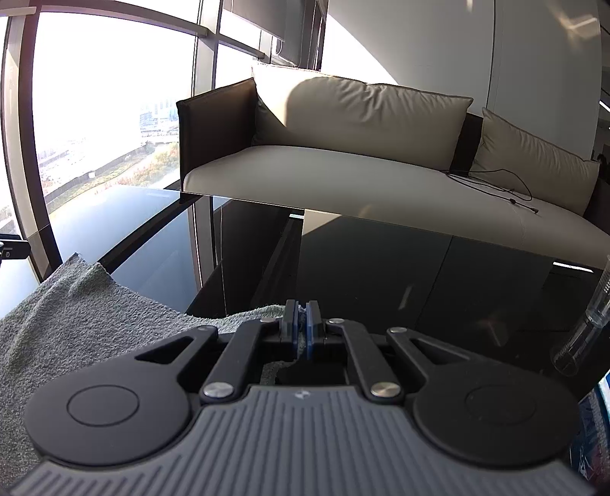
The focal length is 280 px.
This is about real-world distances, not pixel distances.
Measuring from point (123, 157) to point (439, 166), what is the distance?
1.628m

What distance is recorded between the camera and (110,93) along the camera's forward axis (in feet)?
3.438

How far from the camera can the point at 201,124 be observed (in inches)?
29.33

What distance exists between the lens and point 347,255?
0.335m

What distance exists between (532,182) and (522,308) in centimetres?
122.0

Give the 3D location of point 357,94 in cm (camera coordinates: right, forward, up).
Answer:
(21.1, 102.8, 60.5)

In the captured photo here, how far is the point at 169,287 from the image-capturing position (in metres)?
0.252

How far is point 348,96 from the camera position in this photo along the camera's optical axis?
1.027 metres

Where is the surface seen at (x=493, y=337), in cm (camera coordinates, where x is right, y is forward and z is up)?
(18.5, 22.2, -9.3)

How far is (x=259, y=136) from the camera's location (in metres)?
1.184

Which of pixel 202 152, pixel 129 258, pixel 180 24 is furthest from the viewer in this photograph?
pixel 180 24

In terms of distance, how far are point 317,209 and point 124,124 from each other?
4.250 feet

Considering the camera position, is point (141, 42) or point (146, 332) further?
point (141, 42)

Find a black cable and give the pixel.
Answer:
(496,183)

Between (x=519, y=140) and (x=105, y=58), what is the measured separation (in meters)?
2.077

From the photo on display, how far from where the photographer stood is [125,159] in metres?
1.319

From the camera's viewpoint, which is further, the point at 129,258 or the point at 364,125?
the point at 364,125

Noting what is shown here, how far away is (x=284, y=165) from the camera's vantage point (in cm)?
82.1

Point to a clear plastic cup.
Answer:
(587,324)

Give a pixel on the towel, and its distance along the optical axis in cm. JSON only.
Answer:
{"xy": [88, 317], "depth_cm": 18.6}
